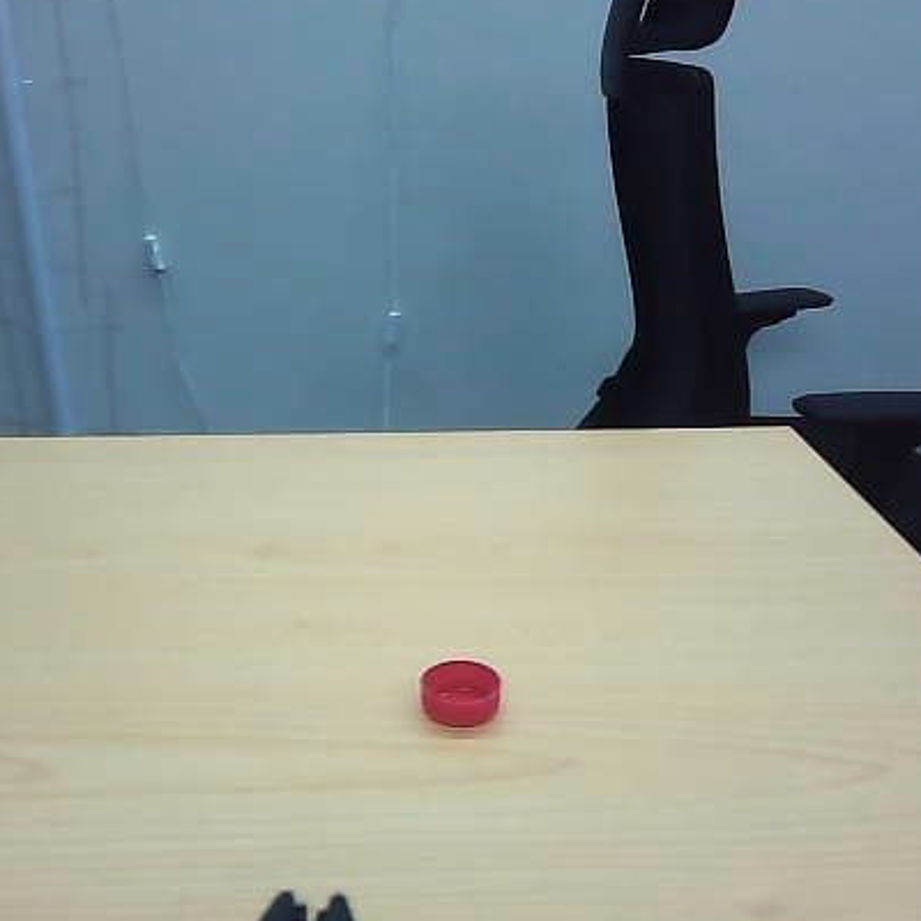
the black office chair at pixel (701, 240) camera distance - 122.5 cm
the red bottle cap at pixel (461, 694) - width - 3.3 cm
distance camera to the red bottle cap at pixel (461, 694) - 42.3 cm
